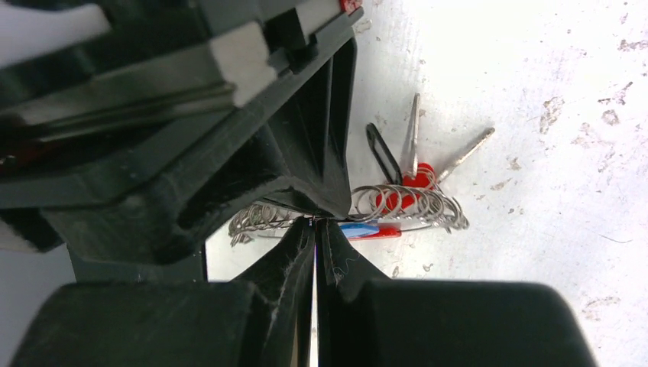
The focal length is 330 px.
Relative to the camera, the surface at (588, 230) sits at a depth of 8.6 inches.
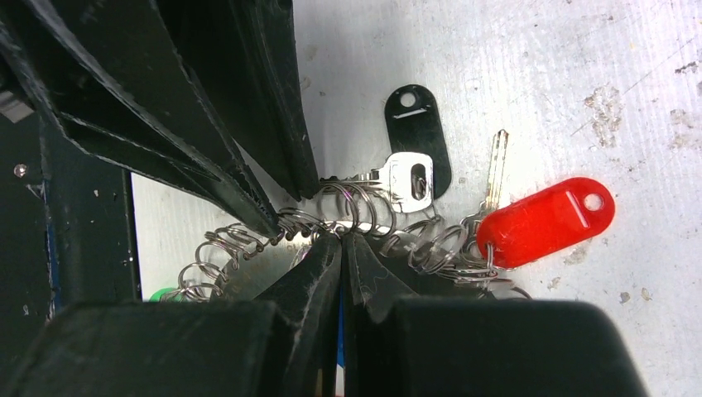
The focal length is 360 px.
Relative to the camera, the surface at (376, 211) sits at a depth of 6.0 inches.
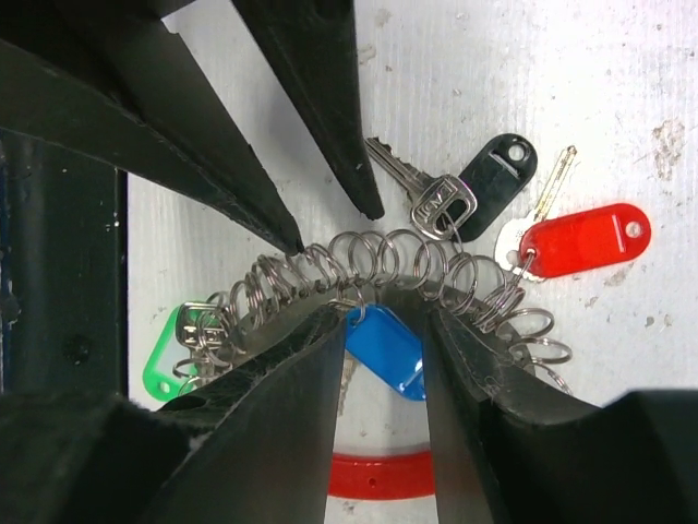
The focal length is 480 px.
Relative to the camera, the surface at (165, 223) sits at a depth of 8.6 inches.
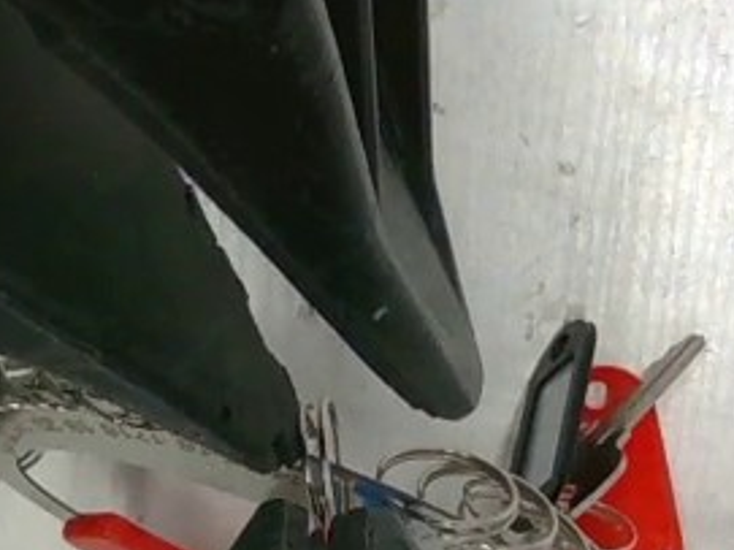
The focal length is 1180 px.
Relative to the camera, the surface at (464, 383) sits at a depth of 5.5 inches.
